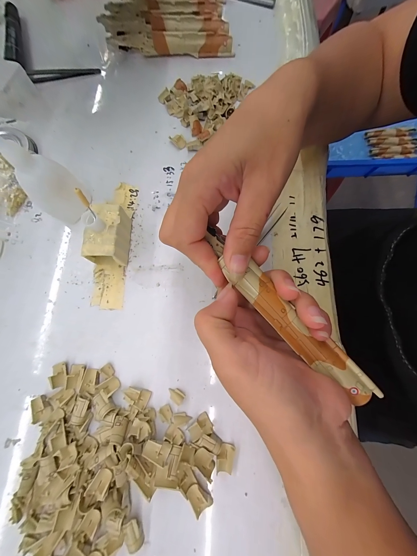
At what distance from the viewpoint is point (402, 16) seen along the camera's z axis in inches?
7.12

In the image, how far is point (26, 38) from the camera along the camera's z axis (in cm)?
31.4

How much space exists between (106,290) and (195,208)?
5.59 inches

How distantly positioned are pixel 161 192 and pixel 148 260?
3.25 inches

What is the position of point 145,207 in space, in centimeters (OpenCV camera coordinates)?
(-7.0, -7.8, 23.0)

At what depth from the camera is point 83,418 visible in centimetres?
17.2

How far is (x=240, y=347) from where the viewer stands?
4.02 inches

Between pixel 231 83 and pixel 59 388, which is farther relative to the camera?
pixel 231 83

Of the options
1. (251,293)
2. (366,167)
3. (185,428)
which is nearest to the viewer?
(251,293)

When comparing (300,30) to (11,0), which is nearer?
(300,30)

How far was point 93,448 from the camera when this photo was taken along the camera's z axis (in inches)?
6.61

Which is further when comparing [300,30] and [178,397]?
[300,30]

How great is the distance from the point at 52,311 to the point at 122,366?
90 millimetres

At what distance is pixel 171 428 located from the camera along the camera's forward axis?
0.174 meters

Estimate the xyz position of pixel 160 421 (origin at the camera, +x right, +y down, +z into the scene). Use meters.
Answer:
(-0.041, 0.121, 0.175)

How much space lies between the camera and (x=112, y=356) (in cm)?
19.1

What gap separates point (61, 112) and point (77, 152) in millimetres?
73

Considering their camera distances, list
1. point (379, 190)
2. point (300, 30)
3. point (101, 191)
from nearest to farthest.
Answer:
point (101, 191) < point (300, 30) < point (379, 190)

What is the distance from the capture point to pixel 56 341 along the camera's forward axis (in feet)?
0.641

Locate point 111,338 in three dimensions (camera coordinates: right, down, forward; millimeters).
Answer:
(-91, 57, 196)

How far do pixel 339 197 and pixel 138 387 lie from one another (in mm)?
1333

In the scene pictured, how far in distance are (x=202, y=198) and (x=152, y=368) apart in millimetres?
154

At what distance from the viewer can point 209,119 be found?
25.2 centimetres
